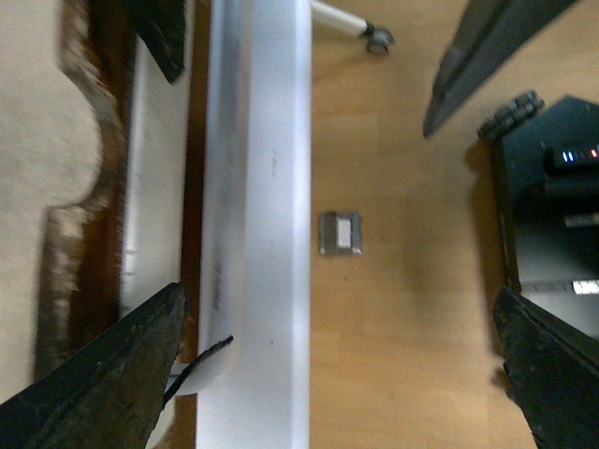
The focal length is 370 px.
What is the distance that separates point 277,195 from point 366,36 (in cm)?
83.4

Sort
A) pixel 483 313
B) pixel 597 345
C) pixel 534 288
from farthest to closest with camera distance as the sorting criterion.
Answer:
pixel 483 313, pixel 534 288, pixel 597 345

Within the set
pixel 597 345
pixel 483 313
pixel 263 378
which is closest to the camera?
pixel 597 345

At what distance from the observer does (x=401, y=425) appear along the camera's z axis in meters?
0.899

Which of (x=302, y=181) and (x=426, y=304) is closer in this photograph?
(x=302, y=181)

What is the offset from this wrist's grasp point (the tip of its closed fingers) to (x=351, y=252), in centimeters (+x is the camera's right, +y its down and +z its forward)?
(12.5, 3.9, 87.1)

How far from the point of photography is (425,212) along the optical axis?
94.7cm

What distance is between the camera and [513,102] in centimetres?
82.1

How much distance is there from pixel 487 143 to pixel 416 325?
484 millimetres

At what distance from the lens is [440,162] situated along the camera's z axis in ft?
3.115

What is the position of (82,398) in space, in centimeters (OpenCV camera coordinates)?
(-3.6, 2.8, 6.2)

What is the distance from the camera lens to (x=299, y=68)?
0.300 meters

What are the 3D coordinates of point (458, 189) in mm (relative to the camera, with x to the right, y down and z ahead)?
(399, -102, 936)

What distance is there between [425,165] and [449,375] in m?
0.520

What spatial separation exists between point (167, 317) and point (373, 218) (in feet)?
3.001

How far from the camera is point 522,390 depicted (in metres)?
0.086

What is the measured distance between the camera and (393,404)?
0.907 m

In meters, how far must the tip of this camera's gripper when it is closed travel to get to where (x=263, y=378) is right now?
0.213

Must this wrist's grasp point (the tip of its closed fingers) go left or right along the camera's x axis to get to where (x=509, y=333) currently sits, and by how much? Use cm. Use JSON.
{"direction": "right", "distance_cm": 4.1}

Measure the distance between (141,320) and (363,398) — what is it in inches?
37.65

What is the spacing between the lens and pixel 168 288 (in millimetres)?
93

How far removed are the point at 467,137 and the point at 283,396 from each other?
86.6 cm

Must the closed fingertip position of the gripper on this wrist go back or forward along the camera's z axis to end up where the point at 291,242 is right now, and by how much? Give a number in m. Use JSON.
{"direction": "forward", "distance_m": 0.188}

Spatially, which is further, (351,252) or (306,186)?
(351,252)

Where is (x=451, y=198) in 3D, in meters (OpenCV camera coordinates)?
(0.384, -0.079, 0.938)

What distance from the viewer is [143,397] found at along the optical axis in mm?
80

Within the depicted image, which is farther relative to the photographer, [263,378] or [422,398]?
[422,398]
